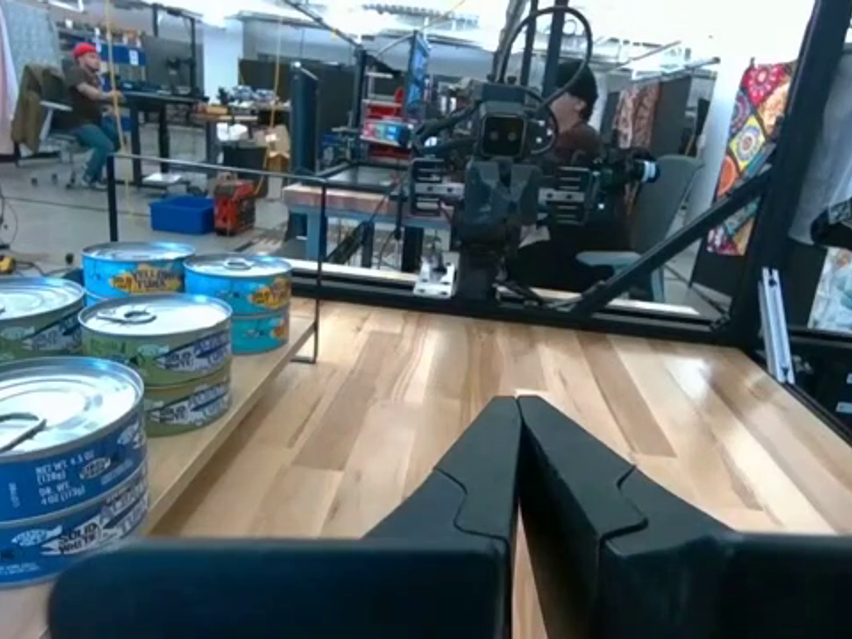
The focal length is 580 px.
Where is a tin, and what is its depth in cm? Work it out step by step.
Position in the image: (238, 277)
Endpoints: (185, 284), (290, 284)
Apparent size = 290 - 185 = 105 px
Real size ≈ 8.0 cm
Distance from the camera = focal length · real size / apparent size = 580 · 8.0 / 105 = 44.2 cm
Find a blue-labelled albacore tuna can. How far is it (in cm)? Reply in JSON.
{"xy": [128, 267], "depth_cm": 45.1}
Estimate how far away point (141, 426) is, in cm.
26.7
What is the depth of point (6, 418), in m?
0.239
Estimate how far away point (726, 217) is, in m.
0.717
